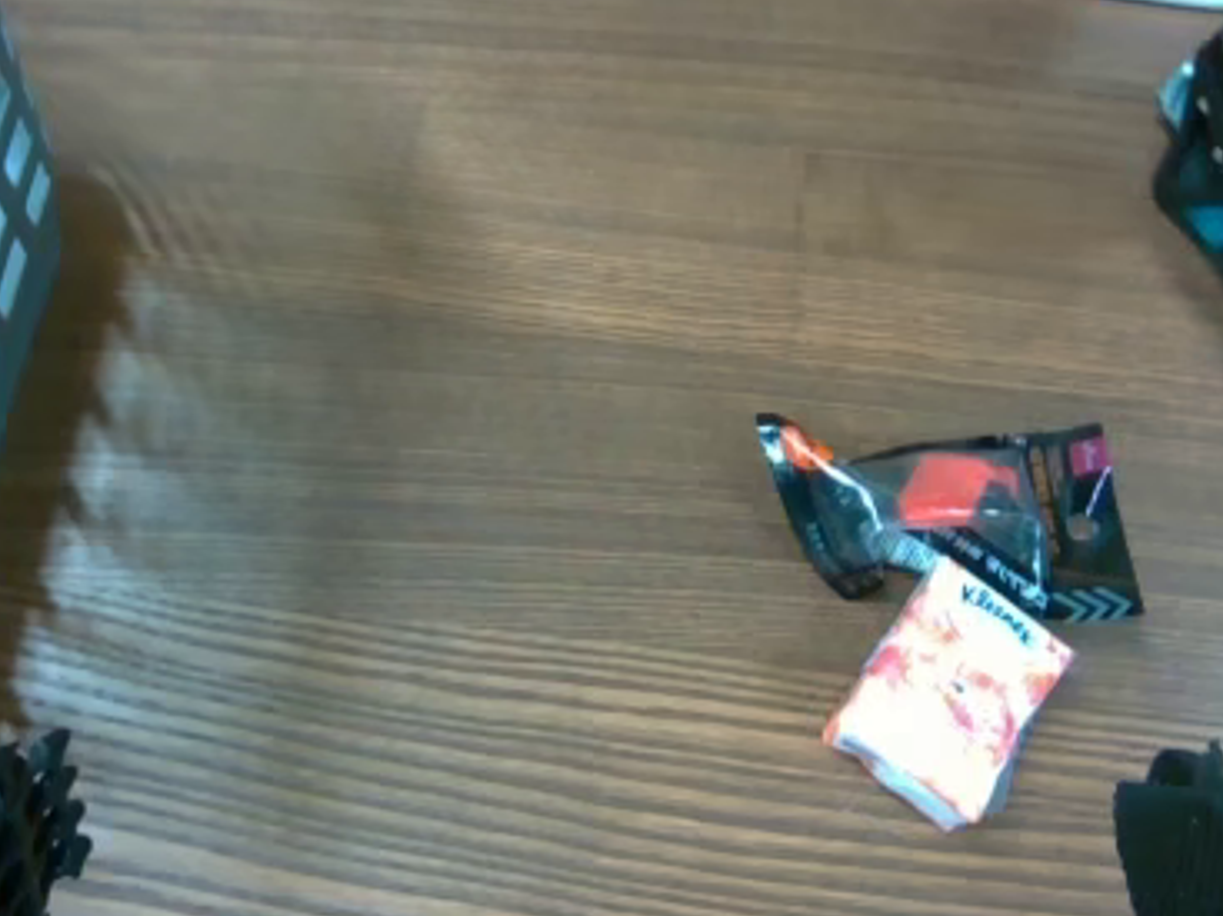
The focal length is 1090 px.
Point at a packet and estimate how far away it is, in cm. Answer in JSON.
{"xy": [998, 504], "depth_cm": 38.3}
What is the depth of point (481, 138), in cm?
45.6
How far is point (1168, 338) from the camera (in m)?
0.445
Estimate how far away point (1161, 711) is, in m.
0.383
